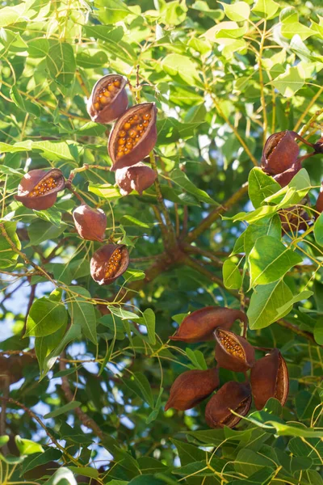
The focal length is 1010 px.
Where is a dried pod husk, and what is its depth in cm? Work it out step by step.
Position in the image: (207, 323)
Edges: (169, 337), (242, 311)
Apparent size = √((242 - 169)² + (337 - 311)²) = 77 px
Actual size ≈ 6.5 cm
Depth = focal length · actual size / apparent size = 1010 · 6.5 / 77 = 85.3 cm
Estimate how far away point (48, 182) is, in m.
0.83
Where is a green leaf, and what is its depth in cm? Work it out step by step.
Position in the image: (270, 260)
Edges: (250, 275), (291, 249)
Apparent size = √((291 - 250)² + (275 - 249)²) = 49 px
Actual size ≈ 3.4 cm
Depth = focal length · actual size / apparent size = 1010 · 3.4 / 49 = 70.1 cm
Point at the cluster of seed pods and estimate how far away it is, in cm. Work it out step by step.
Position in the image: (228, 360)
Edges: (192, 313), (257, 408)
Apparent size = √((257 - 192)² + (408 - 313)²) = 115 px
Actual size ≈ 9.6 cm
Depth = focal length · actual size / apparent size = 1010 · 9.6 / 115 = 84.3 cm
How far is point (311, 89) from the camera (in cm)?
101.3
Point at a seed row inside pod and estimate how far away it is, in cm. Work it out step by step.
Position in the image: (131, 133)
Edges: (115, 157), (144, 113)
Apparent size = √((144 - 115)² + (157 - 113)²) = 53 px
Actual size ≈ 4.3 cm
Depth = focal length · actual size / apparent size = 1010 · 4.3 / 53 = 81.9 cm
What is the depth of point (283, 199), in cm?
71.8
